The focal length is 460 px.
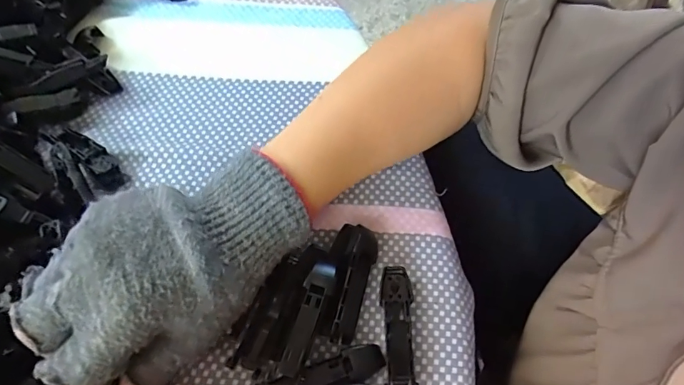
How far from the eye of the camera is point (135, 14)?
39.4 centimetres

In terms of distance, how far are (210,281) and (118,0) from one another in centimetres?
30.5

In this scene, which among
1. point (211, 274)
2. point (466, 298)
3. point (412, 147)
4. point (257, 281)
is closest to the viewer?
point (211, 274)

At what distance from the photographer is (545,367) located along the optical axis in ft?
0.91

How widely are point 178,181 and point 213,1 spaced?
0.591 ft

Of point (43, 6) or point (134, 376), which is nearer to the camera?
point (134, 376)

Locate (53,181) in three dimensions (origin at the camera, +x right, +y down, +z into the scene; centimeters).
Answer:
(-18.1, -0.6, 29.6)

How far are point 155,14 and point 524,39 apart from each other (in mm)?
300

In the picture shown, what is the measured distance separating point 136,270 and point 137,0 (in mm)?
289

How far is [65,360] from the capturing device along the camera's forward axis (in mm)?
204

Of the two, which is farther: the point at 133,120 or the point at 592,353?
the point at 133,120

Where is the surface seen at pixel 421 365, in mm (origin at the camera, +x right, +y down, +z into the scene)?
(44, 96, 248)

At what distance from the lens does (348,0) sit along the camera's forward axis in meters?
1.62

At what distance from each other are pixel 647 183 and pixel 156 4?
0.39 meters

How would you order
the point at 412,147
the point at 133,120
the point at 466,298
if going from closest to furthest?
1. the point at 466,298
2. the point at 412,147
3. the point at 133,120

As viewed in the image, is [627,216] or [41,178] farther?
[41,178]

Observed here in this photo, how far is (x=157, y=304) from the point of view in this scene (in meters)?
0.20

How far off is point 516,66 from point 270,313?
20.4 centimetres

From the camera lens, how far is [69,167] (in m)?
0.29

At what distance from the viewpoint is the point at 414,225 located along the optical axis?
29.1 centimetres

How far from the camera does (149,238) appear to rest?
0.22 meters

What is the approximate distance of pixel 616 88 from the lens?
235 mm

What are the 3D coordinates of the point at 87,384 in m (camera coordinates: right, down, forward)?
(-0.113, 0.086, 0.207)
